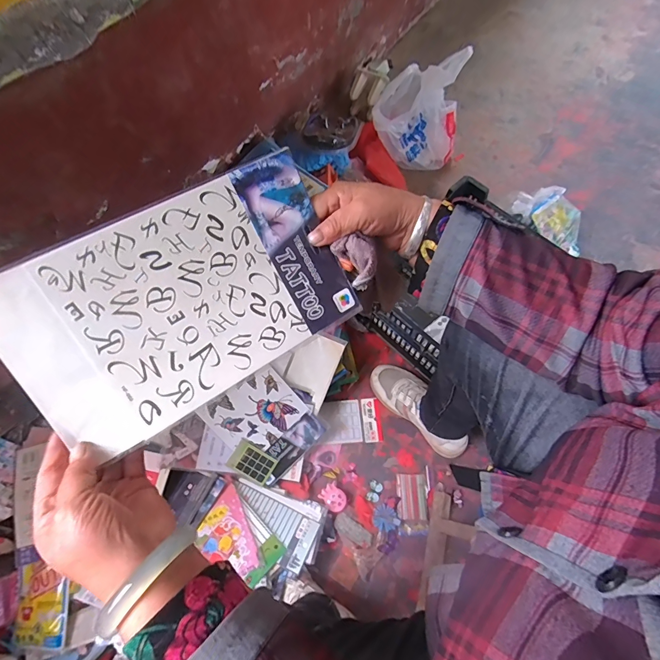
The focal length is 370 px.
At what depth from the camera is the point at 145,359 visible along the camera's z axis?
0.306m

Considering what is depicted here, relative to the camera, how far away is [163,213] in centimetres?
30.3

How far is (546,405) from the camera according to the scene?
396 mm

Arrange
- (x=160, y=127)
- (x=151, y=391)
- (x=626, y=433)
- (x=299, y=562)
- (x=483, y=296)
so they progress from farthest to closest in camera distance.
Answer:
1. (x=160, y=127)
2. (x=299, y=562)
3. (x=483, y=296)
4. (x=151, y=391)
5. (x=626, y=433)

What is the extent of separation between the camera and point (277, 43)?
936 mm

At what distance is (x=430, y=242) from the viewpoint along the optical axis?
14.14 inches

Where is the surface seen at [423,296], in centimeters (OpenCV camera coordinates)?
(9.8, -3.5, 39.2)

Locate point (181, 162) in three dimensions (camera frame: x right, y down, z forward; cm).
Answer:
(-33.9, -38.3, 84.9)

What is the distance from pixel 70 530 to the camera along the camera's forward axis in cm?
23.5

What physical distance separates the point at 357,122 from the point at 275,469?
92.6 cm

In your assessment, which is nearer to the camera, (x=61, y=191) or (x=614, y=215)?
(x=61, y=191)

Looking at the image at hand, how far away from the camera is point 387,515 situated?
0.726 meters

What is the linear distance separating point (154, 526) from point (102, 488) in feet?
0.171

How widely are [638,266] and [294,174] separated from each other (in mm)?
1106

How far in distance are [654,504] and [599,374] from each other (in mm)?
136

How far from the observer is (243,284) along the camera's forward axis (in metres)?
0.333

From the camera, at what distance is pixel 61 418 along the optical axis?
28.7 cm

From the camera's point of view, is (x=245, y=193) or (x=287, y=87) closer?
(x=245, y=193)

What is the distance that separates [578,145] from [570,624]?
1472 mm

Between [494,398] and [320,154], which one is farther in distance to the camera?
[320,154]

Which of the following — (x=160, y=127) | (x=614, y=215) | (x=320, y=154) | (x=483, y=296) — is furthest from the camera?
(x=614, y=215)

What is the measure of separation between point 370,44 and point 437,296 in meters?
1.440

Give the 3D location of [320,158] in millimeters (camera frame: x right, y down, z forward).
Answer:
(-25, -459, 999)
